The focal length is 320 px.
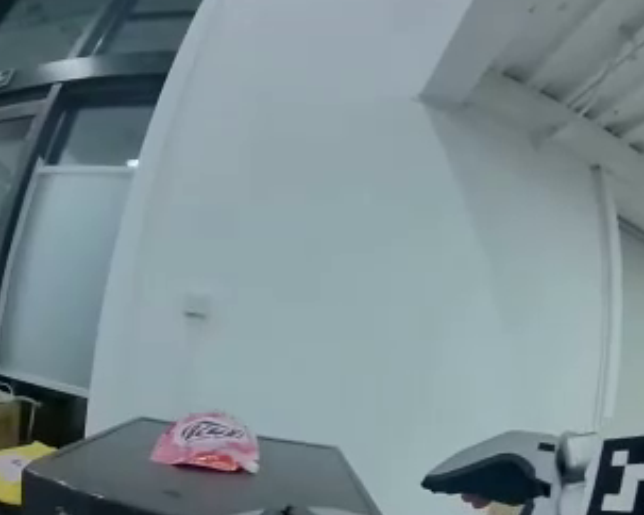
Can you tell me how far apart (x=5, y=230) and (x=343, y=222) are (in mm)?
1841

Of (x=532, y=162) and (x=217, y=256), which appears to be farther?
(x=532, y=162)

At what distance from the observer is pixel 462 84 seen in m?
1.431

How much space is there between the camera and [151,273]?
3.752 ft

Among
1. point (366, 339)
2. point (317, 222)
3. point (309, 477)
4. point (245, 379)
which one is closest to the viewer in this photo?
point (309, 477)

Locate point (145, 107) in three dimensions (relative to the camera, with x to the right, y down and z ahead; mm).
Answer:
(-1069, -1008, 1861)

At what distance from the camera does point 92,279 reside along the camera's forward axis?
141.2 cm

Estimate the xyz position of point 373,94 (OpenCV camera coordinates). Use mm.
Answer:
(246, -768, 1517)

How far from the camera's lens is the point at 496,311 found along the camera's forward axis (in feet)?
4.199

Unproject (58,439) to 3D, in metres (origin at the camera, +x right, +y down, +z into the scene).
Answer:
(-1.431, 0.915, 1.189)

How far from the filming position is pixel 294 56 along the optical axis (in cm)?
154.2

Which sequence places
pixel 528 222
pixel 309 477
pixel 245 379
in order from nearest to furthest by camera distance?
pixel 309 477 → pixel 245 379 → pixel 528 222

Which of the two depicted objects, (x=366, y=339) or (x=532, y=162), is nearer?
(x=366, y=339)

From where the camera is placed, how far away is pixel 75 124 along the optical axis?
179.1 centimetres

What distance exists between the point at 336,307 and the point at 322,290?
84 millimetres

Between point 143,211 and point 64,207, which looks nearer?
point 143,211

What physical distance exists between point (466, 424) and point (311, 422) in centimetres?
63.2

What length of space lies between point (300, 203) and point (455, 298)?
0.723 meters

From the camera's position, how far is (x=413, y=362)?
1166mm

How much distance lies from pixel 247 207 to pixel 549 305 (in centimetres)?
138.0

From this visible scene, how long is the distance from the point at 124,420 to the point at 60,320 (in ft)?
2.583

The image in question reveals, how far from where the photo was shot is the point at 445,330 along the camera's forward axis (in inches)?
48.09

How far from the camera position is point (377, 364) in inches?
45.10
